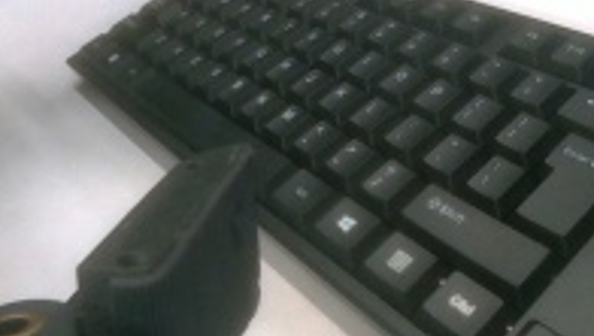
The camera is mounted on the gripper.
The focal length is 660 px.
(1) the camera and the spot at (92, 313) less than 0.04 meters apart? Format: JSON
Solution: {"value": false}
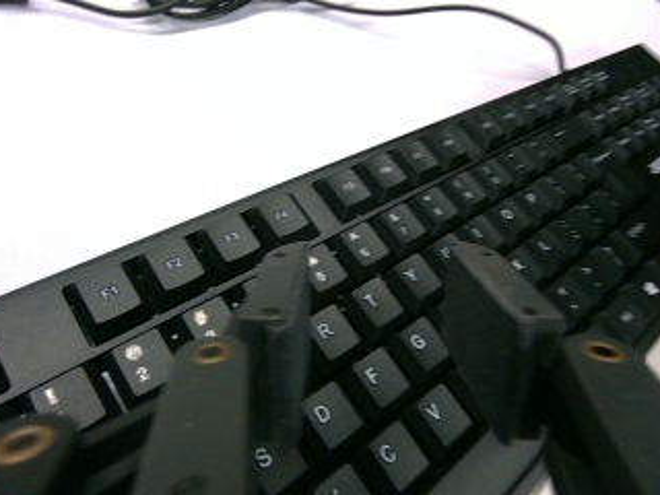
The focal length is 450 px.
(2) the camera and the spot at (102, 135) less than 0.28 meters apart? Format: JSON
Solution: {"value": true}
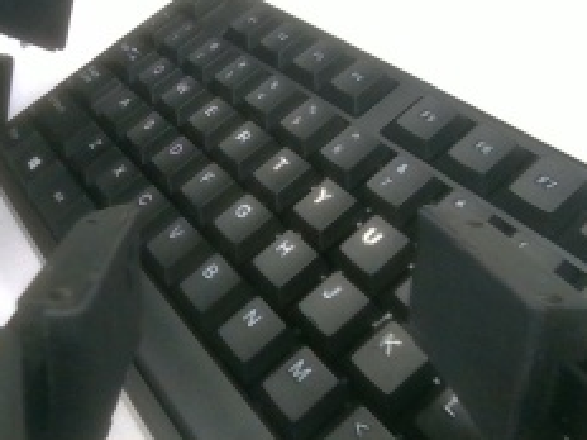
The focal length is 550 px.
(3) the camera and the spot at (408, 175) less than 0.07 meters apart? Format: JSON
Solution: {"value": false}
